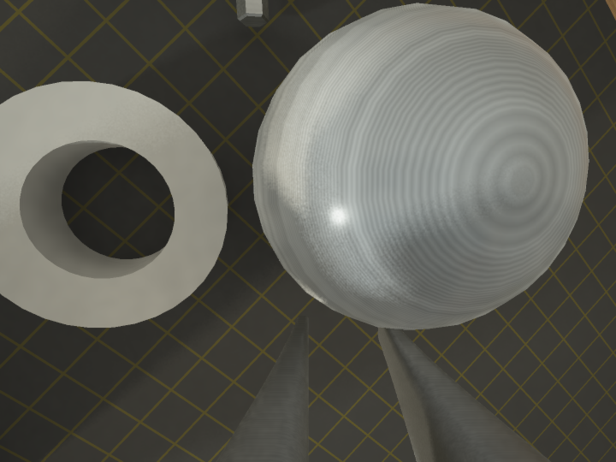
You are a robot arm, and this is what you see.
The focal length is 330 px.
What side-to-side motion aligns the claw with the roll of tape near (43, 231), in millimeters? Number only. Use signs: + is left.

+74

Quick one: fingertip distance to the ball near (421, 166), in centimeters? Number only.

6.5

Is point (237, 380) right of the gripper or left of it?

left

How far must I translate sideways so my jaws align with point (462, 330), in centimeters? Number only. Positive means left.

-4.9

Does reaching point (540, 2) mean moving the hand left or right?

right

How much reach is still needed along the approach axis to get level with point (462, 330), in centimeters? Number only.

2.7

